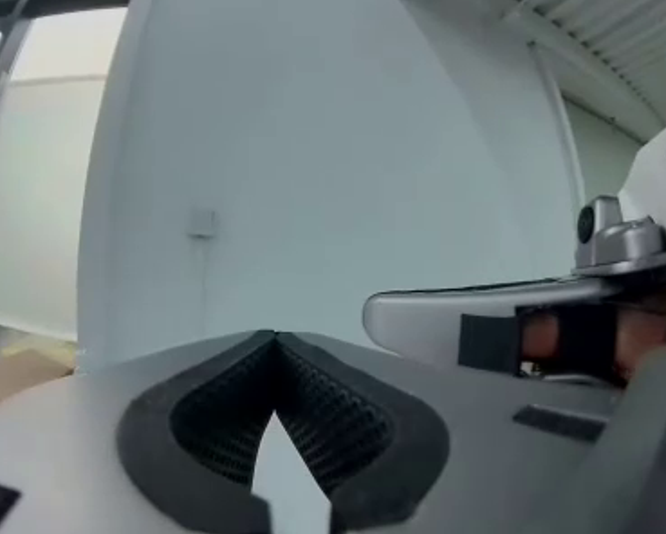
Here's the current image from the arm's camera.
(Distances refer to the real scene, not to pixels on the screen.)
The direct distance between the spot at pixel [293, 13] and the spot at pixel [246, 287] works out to 104.3 cm.
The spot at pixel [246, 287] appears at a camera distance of 76.8 cm.
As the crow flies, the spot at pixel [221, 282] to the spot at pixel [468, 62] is 146.8 cm.
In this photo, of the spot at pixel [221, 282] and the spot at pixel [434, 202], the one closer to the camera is the spot at pixel [221, 282].
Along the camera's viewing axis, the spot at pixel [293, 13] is 75.9 cm out.
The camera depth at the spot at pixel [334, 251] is 85.6 cm.
